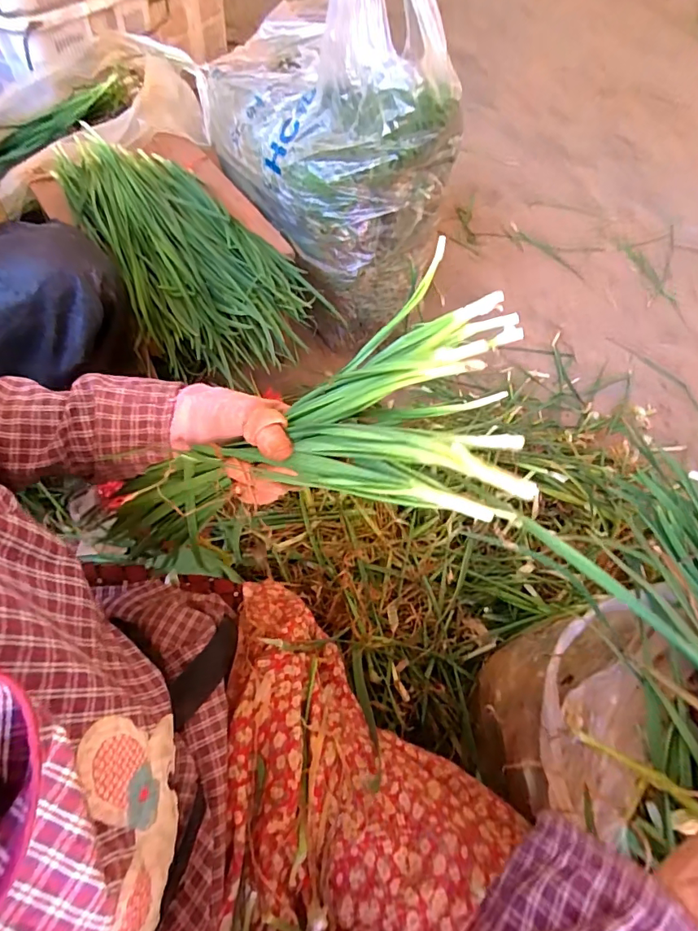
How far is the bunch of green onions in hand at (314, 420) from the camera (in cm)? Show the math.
Edge pixels: (159, 553), (497, 292)
Real size ≈ 33.2 cm
Apparent size = sqrt((497 - 159)^2 + (553 - 292)^2) = 427 px
Focal length ≈ 450 px
Distance = focal length * real size / apparent size = 450 * 33.2 / 427 = 35.0 cm
